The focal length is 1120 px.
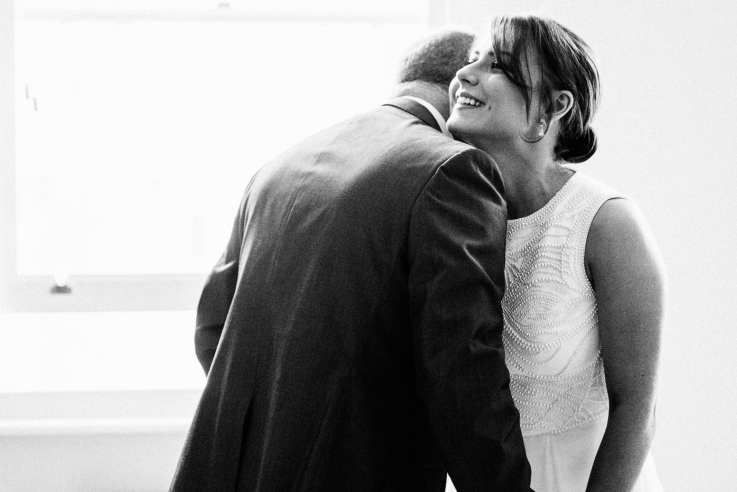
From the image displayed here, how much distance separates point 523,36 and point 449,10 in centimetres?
105

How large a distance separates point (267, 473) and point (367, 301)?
316 mm

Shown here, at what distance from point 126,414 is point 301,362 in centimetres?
119

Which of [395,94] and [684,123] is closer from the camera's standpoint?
[395,94]

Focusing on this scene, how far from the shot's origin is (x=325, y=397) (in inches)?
68.4

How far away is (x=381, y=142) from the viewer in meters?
1.78

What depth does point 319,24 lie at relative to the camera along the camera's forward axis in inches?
112

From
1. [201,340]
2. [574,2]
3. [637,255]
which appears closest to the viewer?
[637,255]

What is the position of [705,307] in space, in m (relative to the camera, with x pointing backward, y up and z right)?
(-2.96, -0.16, 0.87)

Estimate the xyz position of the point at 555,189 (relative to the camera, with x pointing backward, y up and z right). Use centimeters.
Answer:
(-183, 9, 30)

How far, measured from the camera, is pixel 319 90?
2871mm

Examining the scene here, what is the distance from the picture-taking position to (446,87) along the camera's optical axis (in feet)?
6.59

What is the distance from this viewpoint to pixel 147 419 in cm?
276

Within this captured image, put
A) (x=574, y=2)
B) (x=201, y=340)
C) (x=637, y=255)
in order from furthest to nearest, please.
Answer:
(x=574, y=2) > (x=201, y=340) > (x=637, y=255)

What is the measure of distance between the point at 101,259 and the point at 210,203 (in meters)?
0.31

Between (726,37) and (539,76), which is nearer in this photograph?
(539,76)

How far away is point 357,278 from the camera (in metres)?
1.72

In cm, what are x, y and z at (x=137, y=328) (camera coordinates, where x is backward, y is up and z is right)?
(-288, -21, -60)

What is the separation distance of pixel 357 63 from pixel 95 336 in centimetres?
97

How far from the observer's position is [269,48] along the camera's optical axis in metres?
2.84

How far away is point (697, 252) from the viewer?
2.94m

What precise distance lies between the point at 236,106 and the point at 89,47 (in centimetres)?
40

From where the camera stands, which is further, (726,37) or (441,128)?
(726,37)
